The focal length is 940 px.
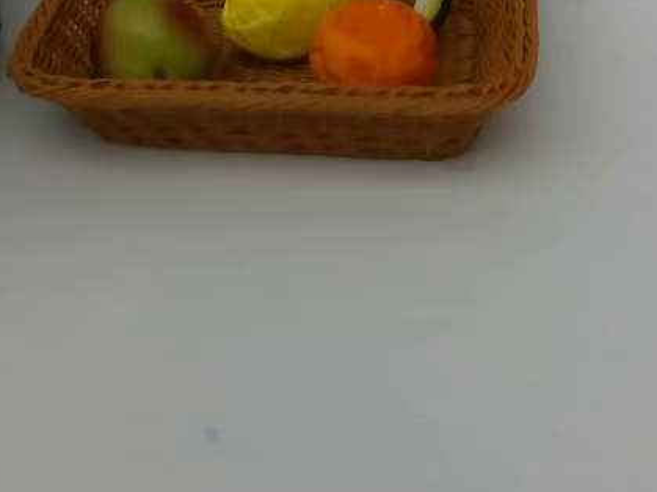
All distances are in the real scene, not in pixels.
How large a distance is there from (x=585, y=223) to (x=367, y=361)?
14.8 centimetres

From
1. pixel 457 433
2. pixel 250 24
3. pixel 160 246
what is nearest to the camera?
pixel 457 433

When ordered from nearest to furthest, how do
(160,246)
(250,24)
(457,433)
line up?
1. (457,433)
2. (160,246)
3. (250,24)

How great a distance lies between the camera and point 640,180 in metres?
0.532

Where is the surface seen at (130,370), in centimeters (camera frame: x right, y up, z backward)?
(-9.6, -6.1, -46.2)

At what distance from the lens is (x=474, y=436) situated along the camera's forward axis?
425 mm

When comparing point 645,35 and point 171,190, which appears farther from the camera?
point 645,35

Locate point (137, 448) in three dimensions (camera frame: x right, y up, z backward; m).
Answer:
(-0.087, -0.092, -0.431)

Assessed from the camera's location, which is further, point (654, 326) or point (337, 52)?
point (337, 52)

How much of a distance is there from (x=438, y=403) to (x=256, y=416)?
8.4 cm

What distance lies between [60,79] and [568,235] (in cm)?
28.7

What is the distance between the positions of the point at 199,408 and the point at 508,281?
0.169m

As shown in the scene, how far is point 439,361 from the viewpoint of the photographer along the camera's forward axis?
17.90 inches

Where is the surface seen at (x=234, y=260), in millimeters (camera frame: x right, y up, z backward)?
(-51, -8, -508)

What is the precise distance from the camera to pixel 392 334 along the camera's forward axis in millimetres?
468

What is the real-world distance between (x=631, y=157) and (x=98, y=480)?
34.0 centimetres

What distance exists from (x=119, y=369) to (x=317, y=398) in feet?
0.326

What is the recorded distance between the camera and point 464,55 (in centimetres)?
60.0

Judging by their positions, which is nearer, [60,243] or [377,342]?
[377,342]

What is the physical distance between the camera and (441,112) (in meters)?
0.486

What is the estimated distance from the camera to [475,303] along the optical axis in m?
0.478

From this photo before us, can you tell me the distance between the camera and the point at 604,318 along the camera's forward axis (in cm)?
46.6

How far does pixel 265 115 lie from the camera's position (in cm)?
51.9
